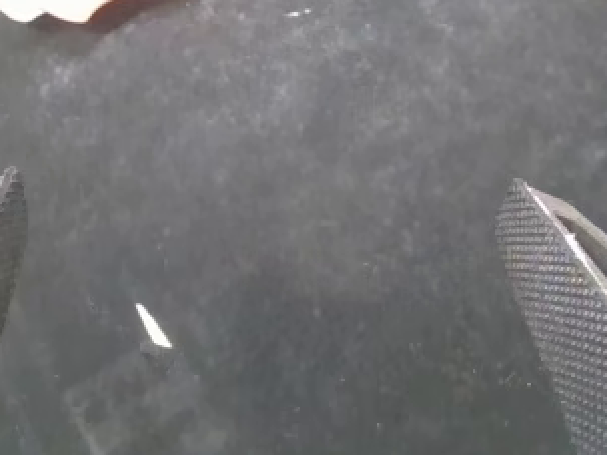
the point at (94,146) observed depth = 27.7cm.
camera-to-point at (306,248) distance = 24.9cm.
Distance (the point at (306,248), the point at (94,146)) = 10.6cm.
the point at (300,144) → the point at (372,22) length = 6.3cm.
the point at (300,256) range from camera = 24.8cm.
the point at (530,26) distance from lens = 26.9cm.
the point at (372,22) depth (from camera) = 28.0cm.
